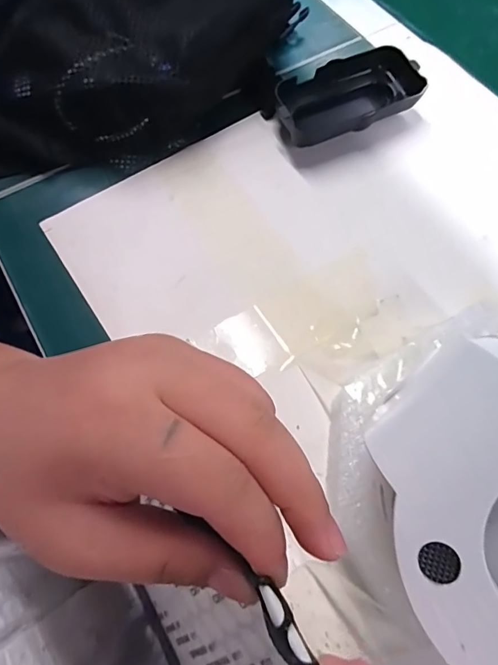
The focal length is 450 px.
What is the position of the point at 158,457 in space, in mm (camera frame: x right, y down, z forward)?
(-23, 31, 111)

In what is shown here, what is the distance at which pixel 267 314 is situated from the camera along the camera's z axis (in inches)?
10.97

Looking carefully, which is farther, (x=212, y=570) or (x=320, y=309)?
(x=320, y=309)

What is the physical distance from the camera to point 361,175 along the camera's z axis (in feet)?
1.076

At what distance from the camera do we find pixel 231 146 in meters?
0.327

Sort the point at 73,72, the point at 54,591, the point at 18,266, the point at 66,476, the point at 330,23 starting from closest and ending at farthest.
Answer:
the point at 66,476
the point at 54,591
the point at 73,72
the point at 18,266
the point at 330,23

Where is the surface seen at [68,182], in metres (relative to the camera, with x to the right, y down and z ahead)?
(-0.130, -0.109, 0.314)

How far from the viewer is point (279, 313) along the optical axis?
279mm

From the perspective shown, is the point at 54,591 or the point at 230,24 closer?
the point at 54,591

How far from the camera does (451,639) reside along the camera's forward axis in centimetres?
12.7

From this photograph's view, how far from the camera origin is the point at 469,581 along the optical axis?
0.416 feet

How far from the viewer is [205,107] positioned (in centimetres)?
32.2

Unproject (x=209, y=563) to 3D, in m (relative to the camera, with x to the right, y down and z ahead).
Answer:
(-0.011, 0.064, 0.128)

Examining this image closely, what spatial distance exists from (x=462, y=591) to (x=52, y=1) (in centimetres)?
38.0

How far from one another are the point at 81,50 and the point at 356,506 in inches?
12.15

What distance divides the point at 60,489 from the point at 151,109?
0.270m

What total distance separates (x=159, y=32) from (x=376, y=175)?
0.180 m

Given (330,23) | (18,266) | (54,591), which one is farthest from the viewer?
(330,23)

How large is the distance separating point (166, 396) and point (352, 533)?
0.412 ft

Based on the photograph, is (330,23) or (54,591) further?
(330,23)

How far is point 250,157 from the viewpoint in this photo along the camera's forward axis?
32.2 centimetres

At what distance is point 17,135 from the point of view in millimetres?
302

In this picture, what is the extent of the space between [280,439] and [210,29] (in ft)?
0.968
